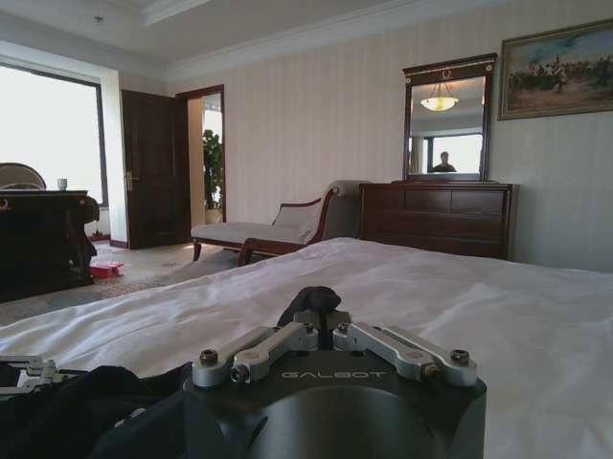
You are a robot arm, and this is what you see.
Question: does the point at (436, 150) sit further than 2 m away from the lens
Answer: Yes.

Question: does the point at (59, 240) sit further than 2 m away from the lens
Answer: Yes.

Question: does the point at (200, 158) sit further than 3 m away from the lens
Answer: Yes.

